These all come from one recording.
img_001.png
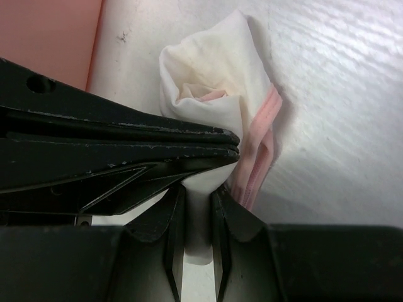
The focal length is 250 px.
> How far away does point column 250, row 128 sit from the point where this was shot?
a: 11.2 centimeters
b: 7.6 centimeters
a
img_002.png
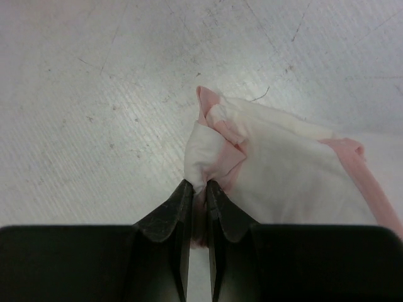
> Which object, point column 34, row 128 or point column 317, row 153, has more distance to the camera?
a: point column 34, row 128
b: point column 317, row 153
a
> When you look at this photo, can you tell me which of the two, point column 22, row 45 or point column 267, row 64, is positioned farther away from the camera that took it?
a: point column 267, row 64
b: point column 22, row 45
b
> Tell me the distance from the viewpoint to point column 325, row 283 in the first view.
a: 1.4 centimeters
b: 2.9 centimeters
b
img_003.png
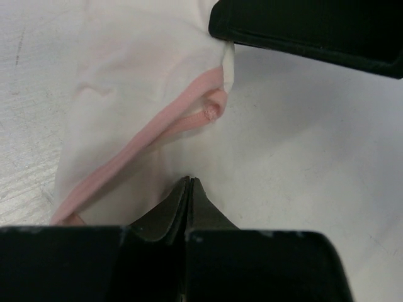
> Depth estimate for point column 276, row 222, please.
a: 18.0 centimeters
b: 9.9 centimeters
a
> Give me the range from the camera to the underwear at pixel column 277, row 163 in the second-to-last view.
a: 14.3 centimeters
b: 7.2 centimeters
a
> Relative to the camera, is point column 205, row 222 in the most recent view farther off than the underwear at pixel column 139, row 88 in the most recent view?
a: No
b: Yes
a
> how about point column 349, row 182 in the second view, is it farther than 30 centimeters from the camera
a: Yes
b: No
b
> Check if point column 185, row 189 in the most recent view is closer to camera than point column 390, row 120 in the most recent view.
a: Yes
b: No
a
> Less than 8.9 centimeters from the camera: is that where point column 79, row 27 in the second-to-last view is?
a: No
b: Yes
a
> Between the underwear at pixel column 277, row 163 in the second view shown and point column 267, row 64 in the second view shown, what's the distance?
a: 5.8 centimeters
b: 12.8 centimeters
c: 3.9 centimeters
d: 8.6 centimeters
a
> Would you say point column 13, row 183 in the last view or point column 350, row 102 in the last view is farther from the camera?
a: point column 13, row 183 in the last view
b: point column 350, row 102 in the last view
b
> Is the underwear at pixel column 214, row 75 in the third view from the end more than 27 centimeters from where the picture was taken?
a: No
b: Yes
a
